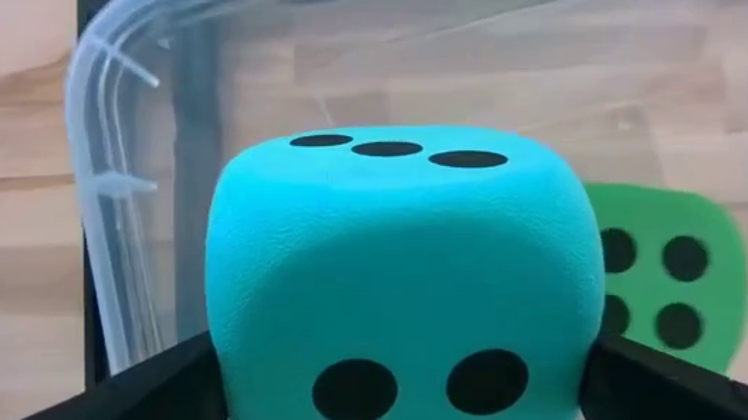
**Question:** how far sideways is the green die at <673, 246> from the tool tip
(in inches)
**Answer:** 4.1 inches to the right.

**Question:** does the teal die at <408, 270> fall within 3 inches of gripper tips
**Answer:** Yes.

**Question:** What is the depth gap between the gripper fingertips and the green die at <673, 246>, along the approach direction only? (in inches)
**Answer:** Roughly 2.5 inches.

